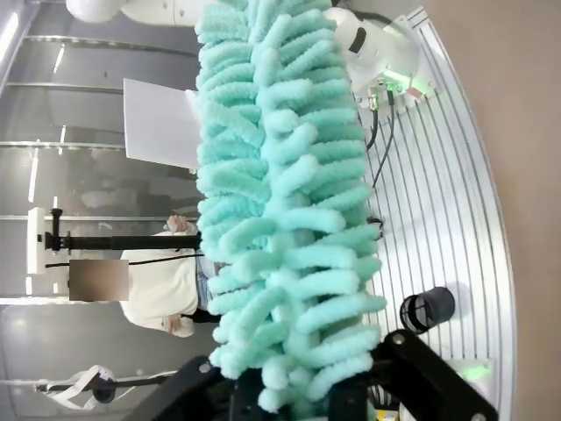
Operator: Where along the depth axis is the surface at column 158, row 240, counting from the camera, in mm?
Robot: Roughly 404 mm.
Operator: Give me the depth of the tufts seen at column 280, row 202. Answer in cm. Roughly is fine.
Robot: Roughly 10 cm.
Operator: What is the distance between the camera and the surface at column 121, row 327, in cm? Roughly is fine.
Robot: Roughly 214 cm.
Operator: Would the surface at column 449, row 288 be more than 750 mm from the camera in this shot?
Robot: No.
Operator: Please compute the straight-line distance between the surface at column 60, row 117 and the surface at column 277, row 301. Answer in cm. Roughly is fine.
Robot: Roughly 306 cm.
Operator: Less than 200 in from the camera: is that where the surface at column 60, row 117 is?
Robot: Yes.
